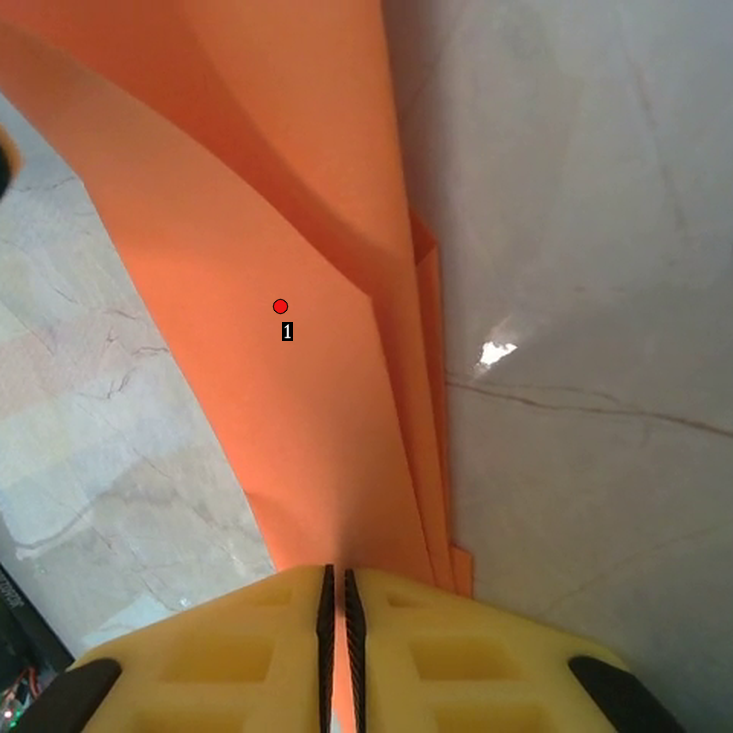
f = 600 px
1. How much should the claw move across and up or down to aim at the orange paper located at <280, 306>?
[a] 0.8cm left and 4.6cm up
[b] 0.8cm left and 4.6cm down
a
